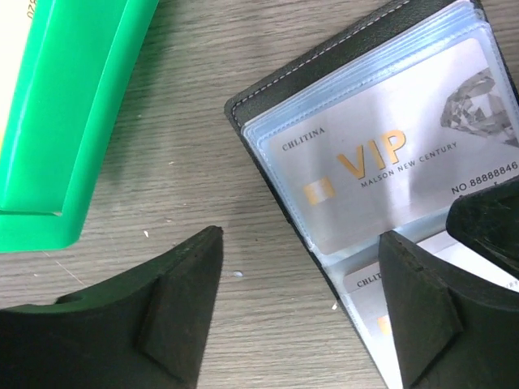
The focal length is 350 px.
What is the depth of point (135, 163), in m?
0.154
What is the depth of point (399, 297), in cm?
12.0
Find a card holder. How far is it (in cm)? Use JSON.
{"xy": [380, 129], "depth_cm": 13.4}
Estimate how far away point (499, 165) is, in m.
0.134
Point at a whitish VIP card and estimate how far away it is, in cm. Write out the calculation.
Pixel: (412, 145)
Endpoints: (294, 205), (504, 101)
Apparent span = sqrt((504 - 294)**2 + (205 - 101)**2) = 234 px
Real span ~ 8.9 cm
Depth = focal length * real span / apparent span = 350 * 8.9 / 234 = 13.3 cm
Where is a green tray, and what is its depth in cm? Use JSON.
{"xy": [25, 198], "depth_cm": 11.7}
